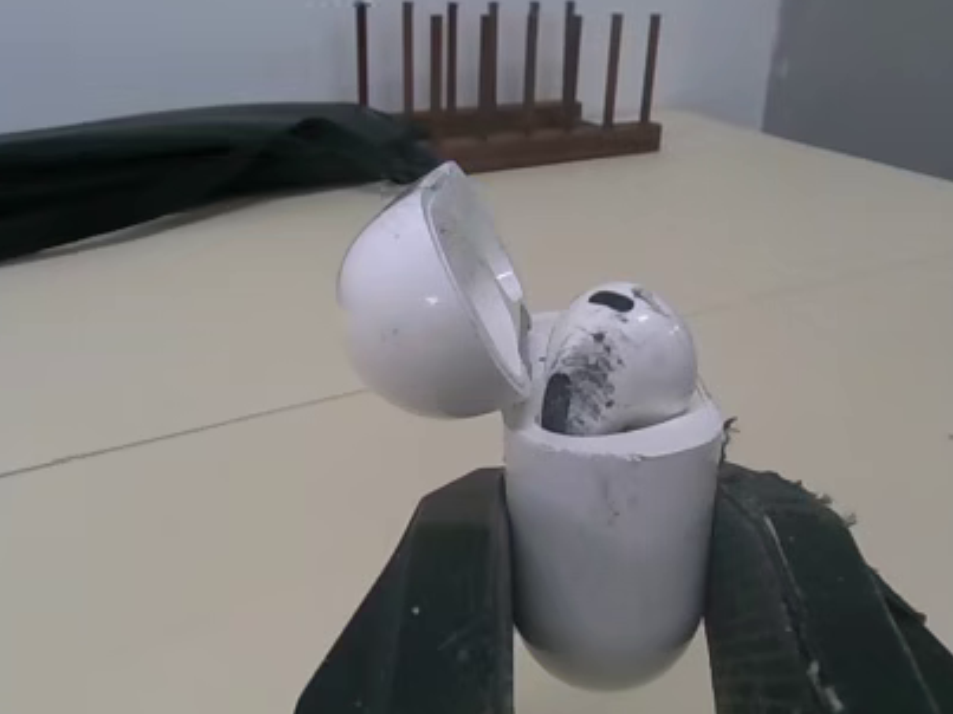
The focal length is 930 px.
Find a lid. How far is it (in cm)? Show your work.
Location: (429, 291)
Edges: (395, 201), (466, 414)
Size in the image = √((466 − 395)² + (414 − 201)²) = 225 px
True size ≈ 2.0 cm
Depth = focal length × true size / size in the image = 930 × 2.0 / 225 = 8.3 cm
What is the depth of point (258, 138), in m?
0.535
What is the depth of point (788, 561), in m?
0.073
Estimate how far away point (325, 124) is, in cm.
55.5
